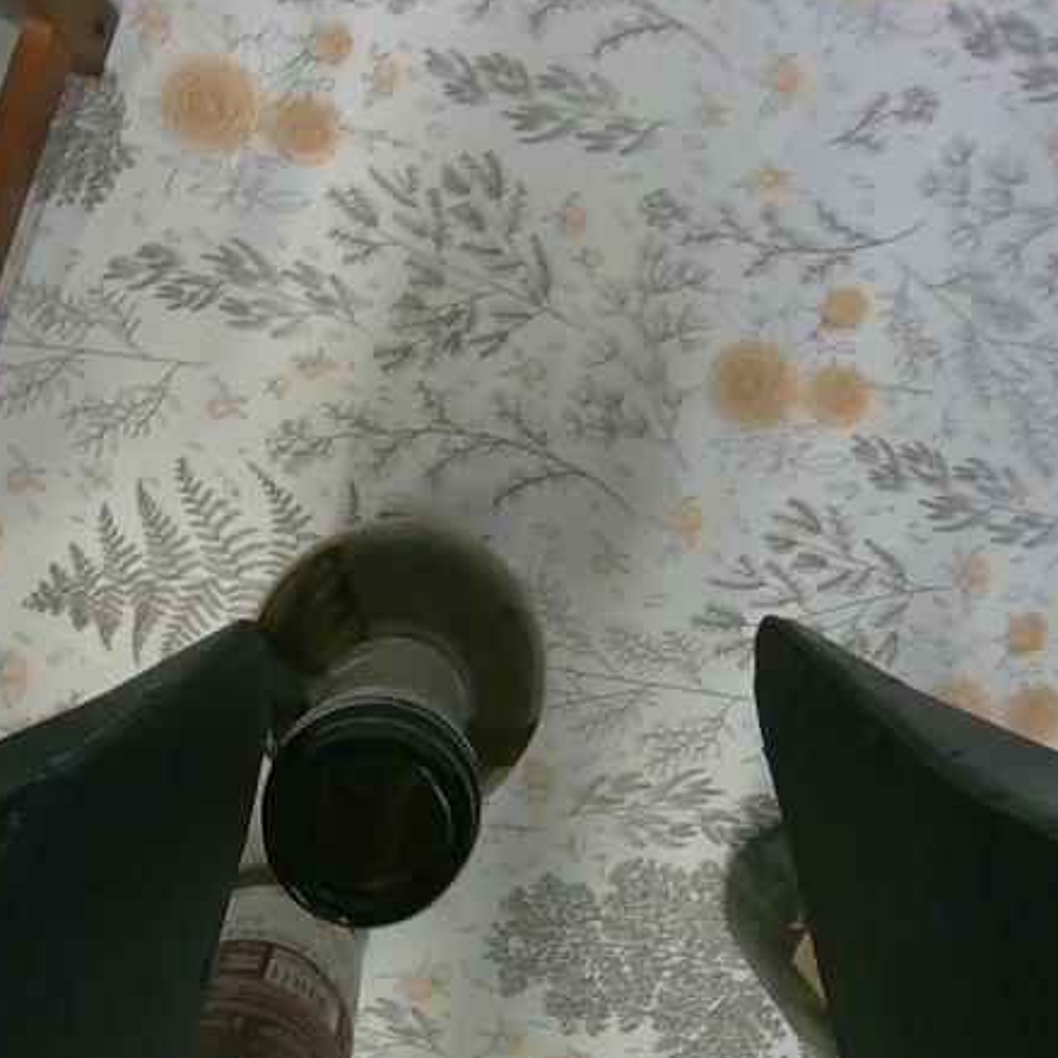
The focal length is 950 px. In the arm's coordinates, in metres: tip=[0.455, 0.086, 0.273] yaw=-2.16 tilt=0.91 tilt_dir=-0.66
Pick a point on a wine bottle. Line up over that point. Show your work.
Wine bottle: at (372, 830)
Going straight down, the gripper lands at: (486, 622)
Gap right in the picture ≈ -0.019 m
Gap up in the picture ≈ -0.020 m
Picture right, in the arm's axes = (cos(yaw), sin(yaw)) = (cos(-2.16), sin(-2.16)) = (-0.556, -0.831)
Picture up, in the arm's axes = (-sin(yaw), cos(yaw)) = (0.831, -0.556)
Move = gap right × picture right + gap up × picture up = -0.019 × (-0.556, -0.831) + (-0.020) × (0.831, -0.556) = (-0.006, 0.027) m
Target = tip + move = (0.455, 0.086) + (-0.006, 0.027) = (0.449, 0.113) m
Length of the move = √((-0.006)² + 0.027²) = 0.028 m
Lined up before moving (within 0.02 m)? 0.028 ≥ 0.02, so no
